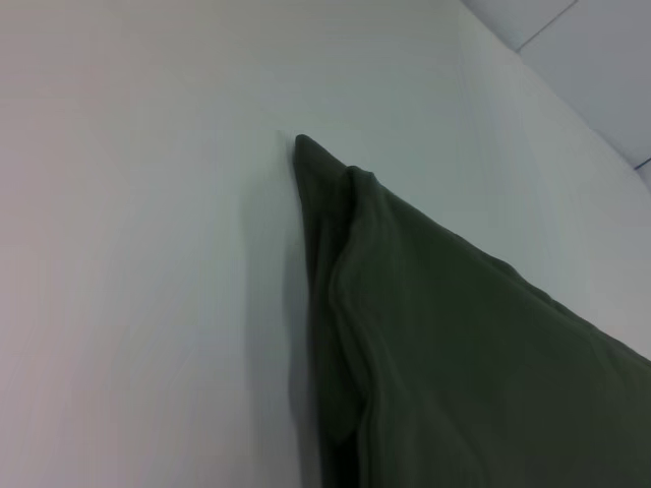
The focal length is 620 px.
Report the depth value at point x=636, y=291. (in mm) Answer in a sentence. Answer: Seen from the camera, point x=636, y=291 lies at a depth of 646 mm.
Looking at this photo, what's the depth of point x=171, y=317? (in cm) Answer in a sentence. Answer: Point x=171, y=317 sits 21.2 cm from the camera.
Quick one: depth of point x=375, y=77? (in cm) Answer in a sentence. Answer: Point x=375, y=77 has a depth from the camera of 47.9 cm.
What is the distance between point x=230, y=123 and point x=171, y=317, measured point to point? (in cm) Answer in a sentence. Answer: As the crow flies, point x=230, y=123 to point x=171, y=317 is 12.5 cm.
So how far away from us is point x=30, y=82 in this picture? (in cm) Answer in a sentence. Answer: The camera is separated from point x=30, y=82 by 22.8 cm.
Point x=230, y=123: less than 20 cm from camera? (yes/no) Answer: No.
